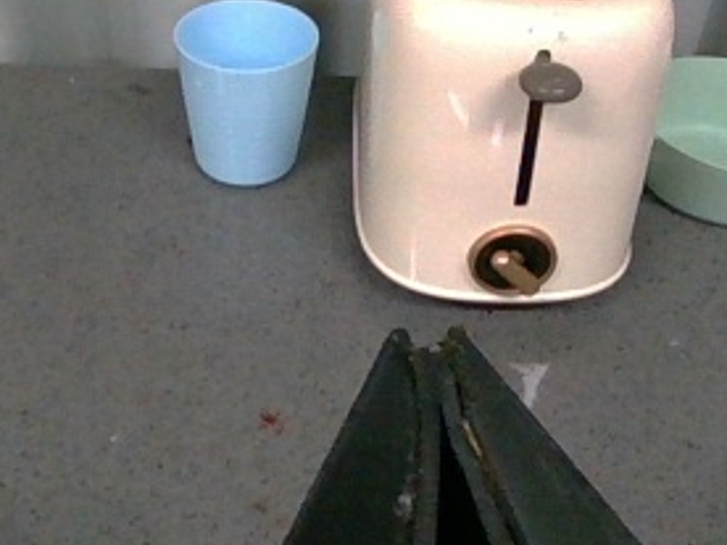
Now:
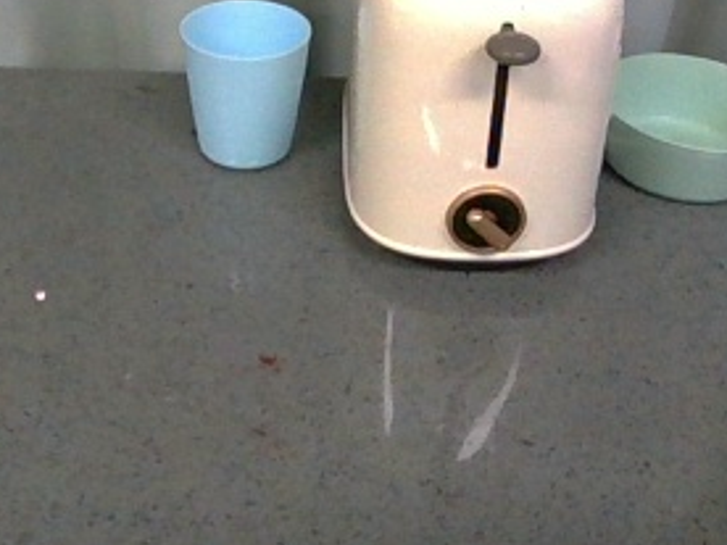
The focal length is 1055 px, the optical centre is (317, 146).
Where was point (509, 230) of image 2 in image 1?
[537, 272]
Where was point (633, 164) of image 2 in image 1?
[671, 185]
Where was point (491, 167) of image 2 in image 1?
[519, 205]
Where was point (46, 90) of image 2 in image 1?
[29, 90]
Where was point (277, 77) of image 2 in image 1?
[282, 88]
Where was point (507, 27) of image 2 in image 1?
[542, 56]
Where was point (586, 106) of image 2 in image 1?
[626, 140]
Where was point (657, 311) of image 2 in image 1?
[698, 359]
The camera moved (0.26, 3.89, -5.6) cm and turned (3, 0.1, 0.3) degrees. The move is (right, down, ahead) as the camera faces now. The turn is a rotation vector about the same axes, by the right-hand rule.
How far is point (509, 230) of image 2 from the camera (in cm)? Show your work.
In image 1: (537, 272)
Lens distortion: small
Without the rotation = (537, 272) rotated by (-3, -0.1, -0.3) degrees = (538, 327)
Shift in y = 327 − 230 = 97 px
Pixels from centre = 327 − 146 = 181 px
Depth = (focal length × move down − pixels from centre × move ahead) / shift = (1055 × 3.89 − 181 × (-5.6)) / 97 = (4103.95 − (-1013.6)) / 97 = 5117.55 / 97 = 52.8 cm
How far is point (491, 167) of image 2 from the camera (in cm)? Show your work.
In image 1: (519, 205)
Lens distortion: small
Without the rotation = (519, 205) rotated by (-3, -0.1, -0.3) degrees = (518, 260)
Shift in y = 260 − 167 = 93 px
Pixels from centre = 260 − 146 = 114 px
Depth = (focal length × move down − pixels from centre × move ahead) / shift = (1055 × 3.89 − 114 × (-5.6)) / 93 = (4103.95 − (-638.4)) / 93 = 4742.35 / 93 = 51.0 cm
